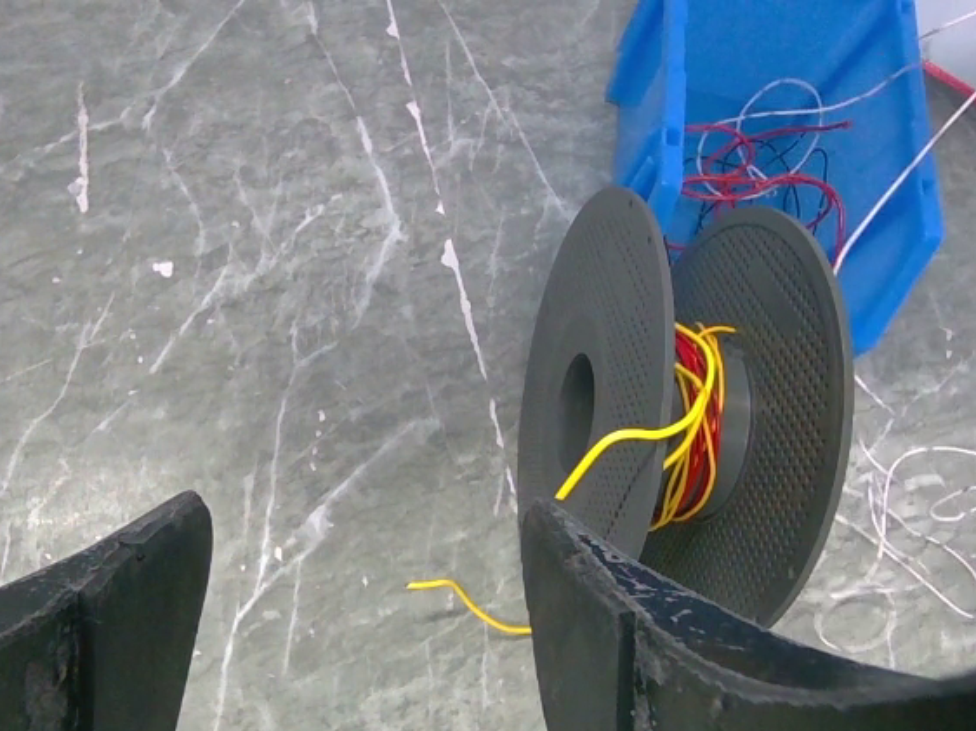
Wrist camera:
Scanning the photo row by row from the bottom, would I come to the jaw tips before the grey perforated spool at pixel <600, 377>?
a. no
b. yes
b. yes
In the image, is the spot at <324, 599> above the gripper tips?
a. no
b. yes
a. no
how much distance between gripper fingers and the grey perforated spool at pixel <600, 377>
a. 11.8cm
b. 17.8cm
b. 17.8cm
